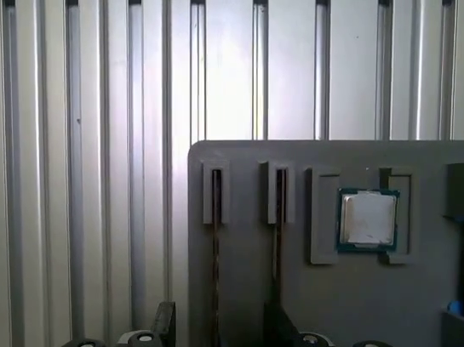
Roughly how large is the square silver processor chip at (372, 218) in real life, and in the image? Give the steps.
Physical size ~ 3.2 cm
Opposite edges: (340, 217), (395, 220)
Size in the image = sqrt((395 - 340)**2 + (220 - 217)**2) = 55 px
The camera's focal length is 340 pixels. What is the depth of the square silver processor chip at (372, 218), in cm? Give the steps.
Depth = focal length * physical size / size in the image = 340 * 3.2 / 55 = 19.8 cm
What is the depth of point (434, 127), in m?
0.21
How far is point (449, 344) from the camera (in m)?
0.20
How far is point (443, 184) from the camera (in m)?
0.20
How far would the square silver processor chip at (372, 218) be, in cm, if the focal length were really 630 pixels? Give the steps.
Depth = focal length * physical size / size in the image = 630 * 3.2 / 55 = 36.7 cm
